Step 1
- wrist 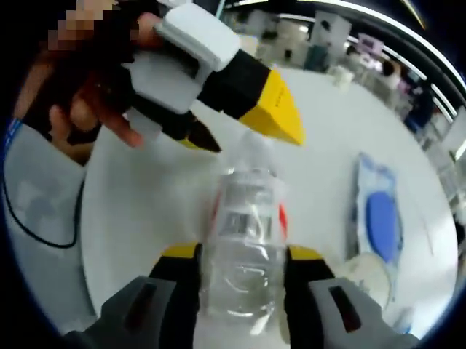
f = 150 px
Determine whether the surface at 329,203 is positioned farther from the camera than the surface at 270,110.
Yes.
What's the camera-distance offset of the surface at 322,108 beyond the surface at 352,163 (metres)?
About 0.088 m.
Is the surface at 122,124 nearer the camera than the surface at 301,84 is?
Yes.
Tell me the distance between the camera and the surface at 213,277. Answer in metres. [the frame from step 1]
About 0.070 m.
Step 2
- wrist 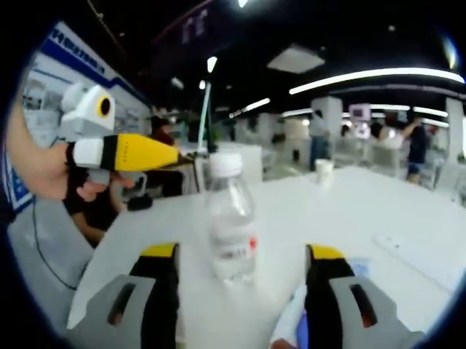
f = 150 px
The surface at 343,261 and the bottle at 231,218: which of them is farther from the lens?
The bottle at 231,218.
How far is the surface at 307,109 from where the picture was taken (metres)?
About 4.840 m.
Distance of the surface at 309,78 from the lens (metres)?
About 3.422 m.
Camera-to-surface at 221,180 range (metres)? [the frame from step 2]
About 0.150 m.
